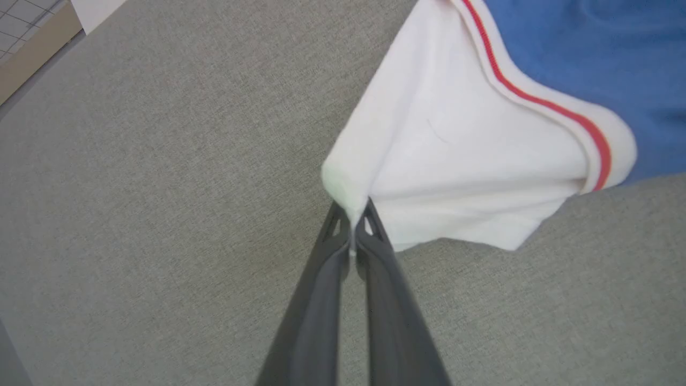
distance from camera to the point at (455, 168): 12.8 centimeters
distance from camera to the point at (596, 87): 12.9 centimeters
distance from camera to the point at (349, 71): 15.7 centimeters
